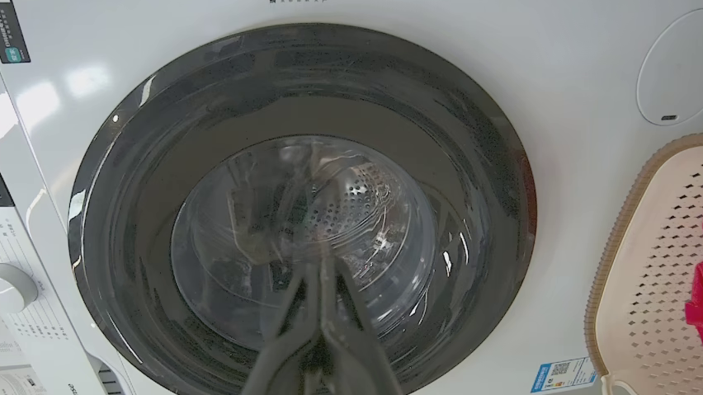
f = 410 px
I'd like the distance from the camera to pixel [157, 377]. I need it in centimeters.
It's 45.8 centimeters away.
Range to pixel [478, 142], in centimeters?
About 37.3 centimeters.
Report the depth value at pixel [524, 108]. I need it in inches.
Estimated at 15.3 inches.
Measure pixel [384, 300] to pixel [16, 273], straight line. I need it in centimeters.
42.7 centimeters or so.
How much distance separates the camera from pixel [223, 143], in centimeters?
Somewhere near 34.5 centimeters.
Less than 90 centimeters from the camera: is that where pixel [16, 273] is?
yes
